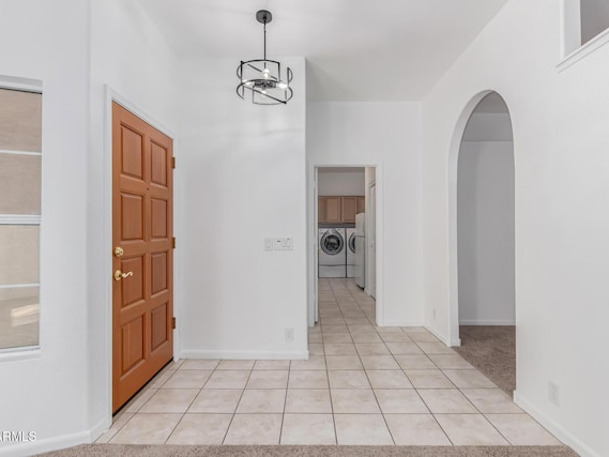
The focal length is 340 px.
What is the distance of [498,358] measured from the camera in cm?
302

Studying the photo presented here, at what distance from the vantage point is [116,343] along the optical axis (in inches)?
81.1

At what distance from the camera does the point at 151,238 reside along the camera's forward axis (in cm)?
256

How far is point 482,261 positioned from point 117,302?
390 centimetres

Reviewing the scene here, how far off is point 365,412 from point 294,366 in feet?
2.87

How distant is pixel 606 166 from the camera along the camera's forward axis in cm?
157

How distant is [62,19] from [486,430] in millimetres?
3232

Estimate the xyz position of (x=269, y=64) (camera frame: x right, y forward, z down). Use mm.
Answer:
(-323, 3071, -1496)

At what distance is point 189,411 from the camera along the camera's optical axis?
85.1 inches

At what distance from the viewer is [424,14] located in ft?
7.98

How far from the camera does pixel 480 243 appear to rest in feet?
13.4

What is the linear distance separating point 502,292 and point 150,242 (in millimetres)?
3945

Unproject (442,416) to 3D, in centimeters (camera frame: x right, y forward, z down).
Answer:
(86, 209, 117)

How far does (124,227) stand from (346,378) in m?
1.97

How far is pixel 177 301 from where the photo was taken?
3.01 m

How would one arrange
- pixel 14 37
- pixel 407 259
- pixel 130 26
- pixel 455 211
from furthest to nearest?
pixel 407 259, pixel 455 211, pixel 130 26, pixel 14 37

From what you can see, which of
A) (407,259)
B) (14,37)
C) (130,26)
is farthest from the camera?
(407,259)

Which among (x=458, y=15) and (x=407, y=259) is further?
(x=407, y=259)

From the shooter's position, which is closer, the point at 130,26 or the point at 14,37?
the point at 14,37

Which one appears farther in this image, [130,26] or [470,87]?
[470,87]

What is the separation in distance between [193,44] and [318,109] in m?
1.69

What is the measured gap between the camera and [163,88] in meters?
2.74

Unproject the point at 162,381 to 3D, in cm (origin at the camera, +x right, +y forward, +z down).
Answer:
(-110, 260, 118)
